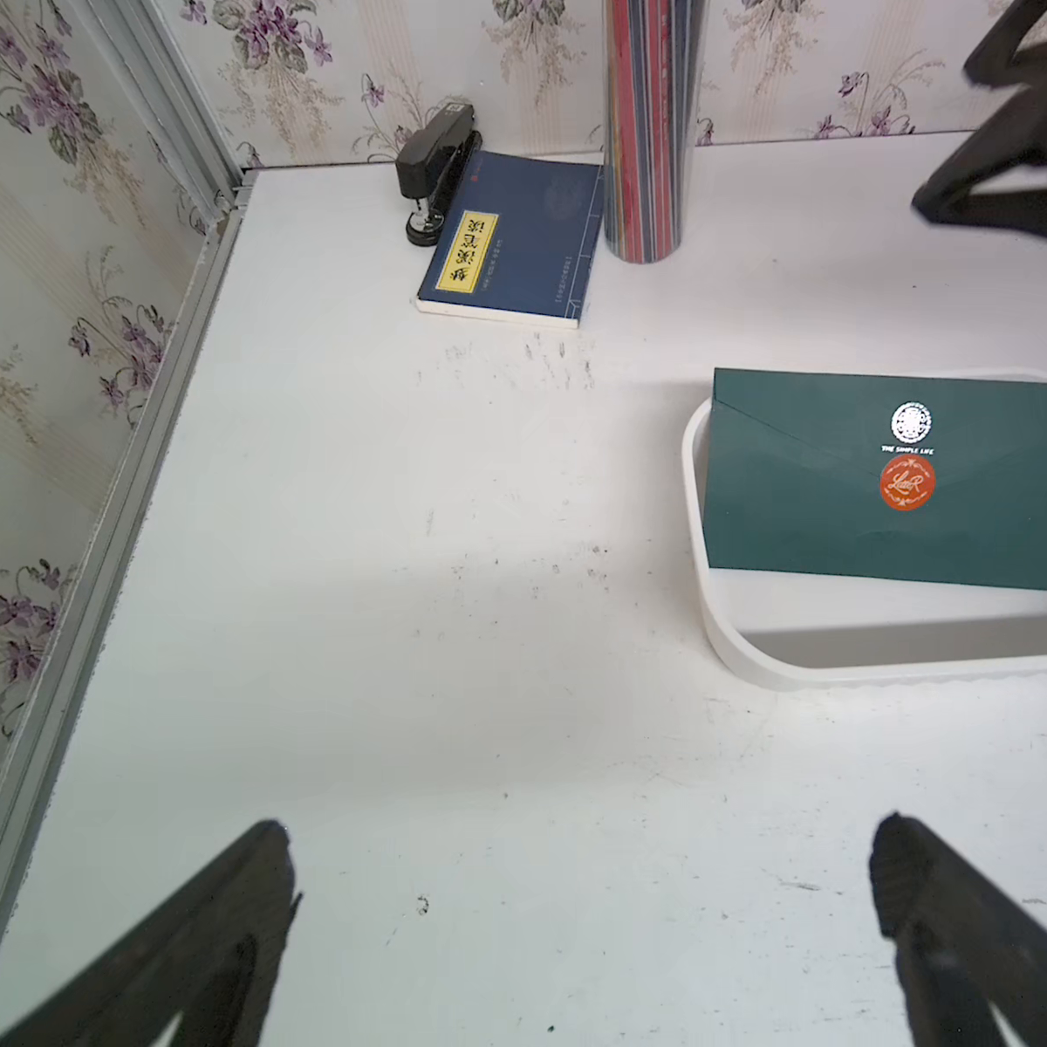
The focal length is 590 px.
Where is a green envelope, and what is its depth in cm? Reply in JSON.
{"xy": [869, 474], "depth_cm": 31.4}
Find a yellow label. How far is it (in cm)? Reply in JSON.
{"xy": [468, 252], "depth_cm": 47.8}
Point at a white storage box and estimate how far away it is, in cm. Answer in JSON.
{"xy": [799, 630], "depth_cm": 33.5}
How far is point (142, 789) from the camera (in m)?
0.306
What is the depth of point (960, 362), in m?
0.426
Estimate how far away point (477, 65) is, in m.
0.518
